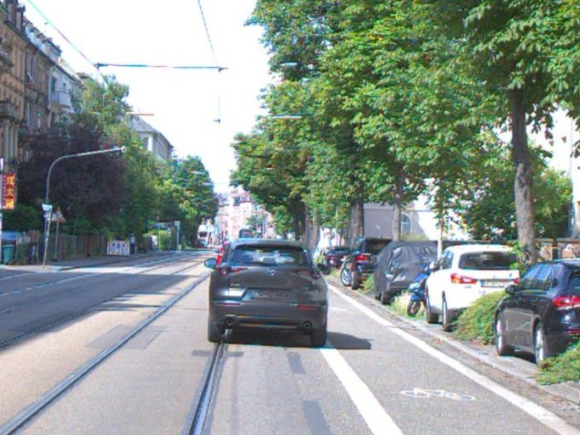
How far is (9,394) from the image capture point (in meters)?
12.8

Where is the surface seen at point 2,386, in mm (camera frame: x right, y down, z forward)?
(-2862, 1603, 13509)

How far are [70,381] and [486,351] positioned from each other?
8639 mm

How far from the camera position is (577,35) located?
21.1 metres

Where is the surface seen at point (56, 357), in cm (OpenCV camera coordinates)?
(-285, 164, 1659)

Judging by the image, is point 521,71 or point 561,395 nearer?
point 561,395

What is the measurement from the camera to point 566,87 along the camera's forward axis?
2107 cm

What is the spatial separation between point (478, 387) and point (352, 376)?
146 cm

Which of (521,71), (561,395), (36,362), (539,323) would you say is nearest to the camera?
(561,395)

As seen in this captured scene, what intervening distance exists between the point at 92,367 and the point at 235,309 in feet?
12.9

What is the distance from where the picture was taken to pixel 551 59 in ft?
69.8

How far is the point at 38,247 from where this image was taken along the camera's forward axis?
7224 centimetres

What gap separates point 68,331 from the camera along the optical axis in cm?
2136

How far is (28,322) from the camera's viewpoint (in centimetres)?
2332

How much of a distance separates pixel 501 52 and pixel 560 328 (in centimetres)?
612

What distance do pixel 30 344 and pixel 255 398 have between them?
6.32 meters

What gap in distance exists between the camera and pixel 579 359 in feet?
53.1

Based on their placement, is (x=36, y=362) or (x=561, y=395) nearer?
(x=561, y=395)

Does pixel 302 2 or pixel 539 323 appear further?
pixel 302 2

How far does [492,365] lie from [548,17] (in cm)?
572

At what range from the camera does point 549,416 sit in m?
13.0

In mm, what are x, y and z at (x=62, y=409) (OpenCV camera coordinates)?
(-1989, 1595, 11839)

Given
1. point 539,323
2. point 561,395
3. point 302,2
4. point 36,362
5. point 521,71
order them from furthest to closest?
point 302,2 → point 521,71 → point 539,323 → point 36,362 → point 561,395
